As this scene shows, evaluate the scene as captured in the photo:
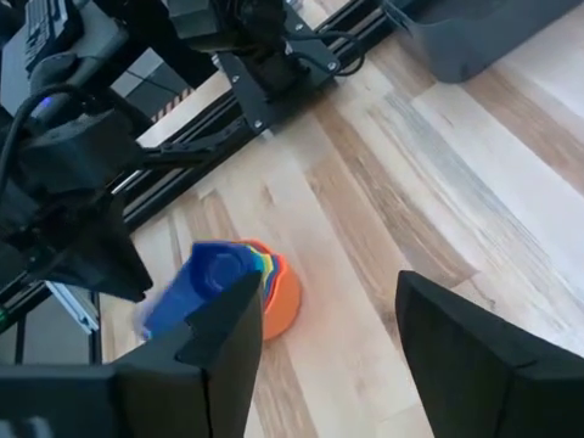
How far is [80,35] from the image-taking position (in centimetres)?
78.4

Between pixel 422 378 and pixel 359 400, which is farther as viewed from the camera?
pixel 359 400

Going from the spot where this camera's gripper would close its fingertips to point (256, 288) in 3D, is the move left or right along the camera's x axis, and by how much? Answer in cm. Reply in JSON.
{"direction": "left", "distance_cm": 2.0}

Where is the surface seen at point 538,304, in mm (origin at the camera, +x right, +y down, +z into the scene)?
(169, 59, 267)

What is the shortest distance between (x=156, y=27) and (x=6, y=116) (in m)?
0.56

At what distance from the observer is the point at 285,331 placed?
359 millimetres

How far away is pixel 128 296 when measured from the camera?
0.956ft

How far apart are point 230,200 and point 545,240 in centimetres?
32.0

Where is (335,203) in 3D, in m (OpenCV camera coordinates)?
(0.043, -0.015, 0.391)

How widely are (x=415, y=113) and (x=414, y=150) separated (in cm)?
4.3

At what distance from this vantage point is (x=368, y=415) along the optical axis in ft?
0.96

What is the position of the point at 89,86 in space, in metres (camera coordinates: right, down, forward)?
(-0.376, -0.245, 0.736)

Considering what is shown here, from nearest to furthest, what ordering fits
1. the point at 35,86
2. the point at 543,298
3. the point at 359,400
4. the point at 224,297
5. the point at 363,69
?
the point at 224,297
the point at 543,298
the point at 359,400
the point at 363,69
the point at 35,86

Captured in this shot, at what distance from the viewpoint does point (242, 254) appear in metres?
0.33

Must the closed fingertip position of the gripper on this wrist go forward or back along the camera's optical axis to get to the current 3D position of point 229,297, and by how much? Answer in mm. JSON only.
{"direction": "back", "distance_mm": 22}

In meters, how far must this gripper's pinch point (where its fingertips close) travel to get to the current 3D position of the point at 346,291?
0.24

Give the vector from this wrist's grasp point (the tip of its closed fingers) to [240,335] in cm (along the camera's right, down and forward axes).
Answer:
(-2.2, 0.3, -3.2)

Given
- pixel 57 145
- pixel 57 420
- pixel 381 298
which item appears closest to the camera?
pixel 57 420

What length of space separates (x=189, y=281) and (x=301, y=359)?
11.8 centimetres

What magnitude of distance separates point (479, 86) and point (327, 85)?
0.561 feet

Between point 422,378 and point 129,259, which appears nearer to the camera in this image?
point 422,378

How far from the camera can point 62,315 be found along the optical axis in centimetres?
53.2

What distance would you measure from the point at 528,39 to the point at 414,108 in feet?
0.38

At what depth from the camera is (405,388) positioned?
287 millimetres

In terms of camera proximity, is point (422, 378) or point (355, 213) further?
point (355, 213)

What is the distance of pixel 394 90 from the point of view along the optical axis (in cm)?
41.3

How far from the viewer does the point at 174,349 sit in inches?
2.51
